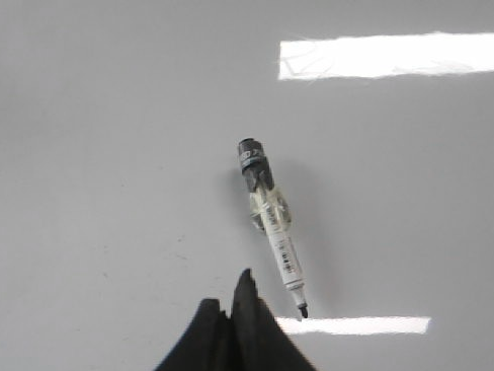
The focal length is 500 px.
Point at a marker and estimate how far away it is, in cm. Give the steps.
Location: (268, 207)
Edge pixels: (240, 143), (304, 293)
Span in the image = sqrt((304 - 240)^2 + (293 - 143)^2) = 163 px
Physical span ≈ 12.1 cm
Depth = focal length * physical span / span in the image = 500 * 12.1 / 163 = 37.1 cm
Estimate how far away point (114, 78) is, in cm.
41.8
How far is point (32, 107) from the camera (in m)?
0.413
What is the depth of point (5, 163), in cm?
40.1
